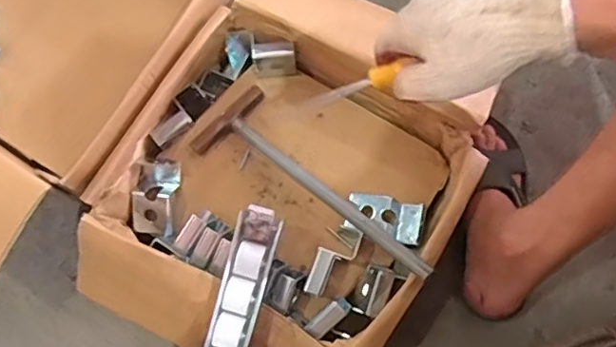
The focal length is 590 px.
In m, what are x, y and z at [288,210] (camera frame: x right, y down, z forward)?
(-0.022, 0.042, 0.667)

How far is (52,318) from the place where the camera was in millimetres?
696

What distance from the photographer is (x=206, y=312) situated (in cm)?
61.1

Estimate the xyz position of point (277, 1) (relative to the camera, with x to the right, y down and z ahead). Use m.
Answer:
(-0.036, -0.198, 0.673)

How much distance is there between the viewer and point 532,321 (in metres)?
0.696

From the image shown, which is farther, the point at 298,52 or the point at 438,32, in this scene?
the point at 298,52

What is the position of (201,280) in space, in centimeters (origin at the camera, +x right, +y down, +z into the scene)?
(-10.9, 11.0, 59.8)

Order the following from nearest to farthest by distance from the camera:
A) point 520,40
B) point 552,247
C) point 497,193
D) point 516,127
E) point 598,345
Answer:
1. point 520,40
2. point 598,345
3. point 552,247
4. point 497,193
5. point 516,127

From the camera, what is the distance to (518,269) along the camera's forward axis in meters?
0.601

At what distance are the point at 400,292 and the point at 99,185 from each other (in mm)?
330

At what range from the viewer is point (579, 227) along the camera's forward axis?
0.558 m

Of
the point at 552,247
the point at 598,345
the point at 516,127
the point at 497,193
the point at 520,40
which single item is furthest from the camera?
the point at 516,127

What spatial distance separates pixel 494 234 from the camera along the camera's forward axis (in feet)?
2.022

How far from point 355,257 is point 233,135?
0.200 meters

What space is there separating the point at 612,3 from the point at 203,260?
1.507ft

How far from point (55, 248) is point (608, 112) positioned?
719 mm

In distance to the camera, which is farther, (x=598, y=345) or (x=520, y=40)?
(x=598, y=345)

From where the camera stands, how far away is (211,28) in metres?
0.662

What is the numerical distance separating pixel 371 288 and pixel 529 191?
0.815ft

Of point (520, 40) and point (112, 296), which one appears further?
point (112, 296)

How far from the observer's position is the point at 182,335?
66.2 centimetres

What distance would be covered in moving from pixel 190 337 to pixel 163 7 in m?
0.408

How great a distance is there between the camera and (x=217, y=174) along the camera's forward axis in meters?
0.680
